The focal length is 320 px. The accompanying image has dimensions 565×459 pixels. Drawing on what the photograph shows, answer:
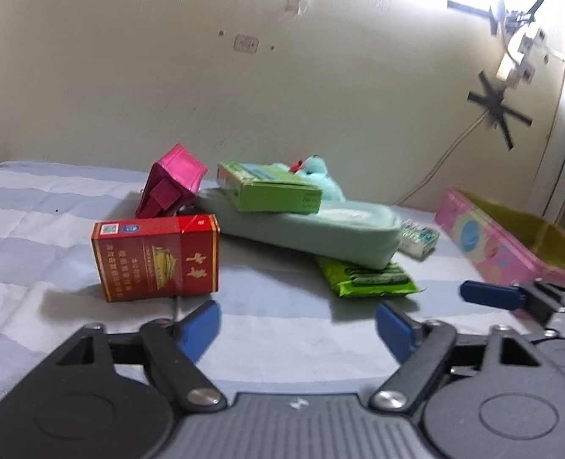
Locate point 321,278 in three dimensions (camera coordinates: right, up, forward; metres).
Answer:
(0.036, -0.047, 0.300)

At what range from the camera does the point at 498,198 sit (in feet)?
2.094

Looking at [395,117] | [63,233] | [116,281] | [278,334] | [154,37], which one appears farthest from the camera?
[395,117]

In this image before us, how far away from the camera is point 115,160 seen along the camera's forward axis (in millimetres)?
468

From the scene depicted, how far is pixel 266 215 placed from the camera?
0.999 ft

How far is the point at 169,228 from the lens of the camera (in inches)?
8.09

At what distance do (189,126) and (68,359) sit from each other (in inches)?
17.67

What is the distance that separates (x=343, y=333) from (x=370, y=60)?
0.435 metres

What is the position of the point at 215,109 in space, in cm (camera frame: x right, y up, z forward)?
(-10.4, 18.4, 46.2)

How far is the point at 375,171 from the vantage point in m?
0.555

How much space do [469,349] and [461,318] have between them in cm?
23.4

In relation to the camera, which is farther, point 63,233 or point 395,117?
point 395,117

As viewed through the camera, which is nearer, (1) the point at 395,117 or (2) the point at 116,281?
(2) the point at 116,281

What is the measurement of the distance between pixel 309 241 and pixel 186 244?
124 mm

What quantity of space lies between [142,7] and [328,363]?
51.9 cm

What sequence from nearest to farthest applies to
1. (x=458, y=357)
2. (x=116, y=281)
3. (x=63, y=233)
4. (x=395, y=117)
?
(x=458, y=357), (x=116, y=281), (x=63, y=233), (x=395, y=117)

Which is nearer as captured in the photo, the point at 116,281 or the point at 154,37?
the point at 116,281

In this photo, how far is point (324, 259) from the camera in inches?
11.79

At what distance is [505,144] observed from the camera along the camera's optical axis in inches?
22.61

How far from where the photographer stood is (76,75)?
1.273 ft

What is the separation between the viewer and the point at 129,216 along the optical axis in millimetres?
329

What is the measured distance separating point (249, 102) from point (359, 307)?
35.1 cm

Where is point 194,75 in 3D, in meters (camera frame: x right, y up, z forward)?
(-0.134, 0.233, 0.432)
